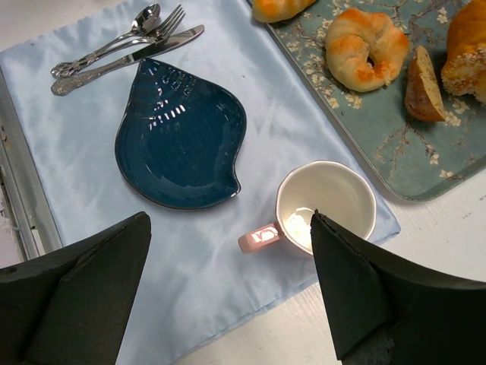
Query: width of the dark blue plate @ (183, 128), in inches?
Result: 5.7 inches
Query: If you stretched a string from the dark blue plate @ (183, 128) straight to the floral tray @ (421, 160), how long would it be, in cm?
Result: 29.9 centimetres
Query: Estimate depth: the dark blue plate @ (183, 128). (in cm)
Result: 36.9 centimetres
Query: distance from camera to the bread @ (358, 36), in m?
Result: 0.368 metres
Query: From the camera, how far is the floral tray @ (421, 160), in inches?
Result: 14.5 inches
